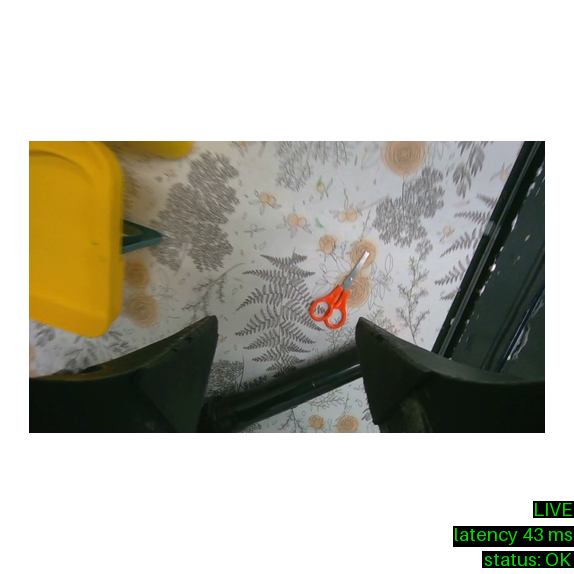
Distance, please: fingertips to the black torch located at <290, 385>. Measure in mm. 159 millimeters
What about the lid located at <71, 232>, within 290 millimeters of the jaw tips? yes
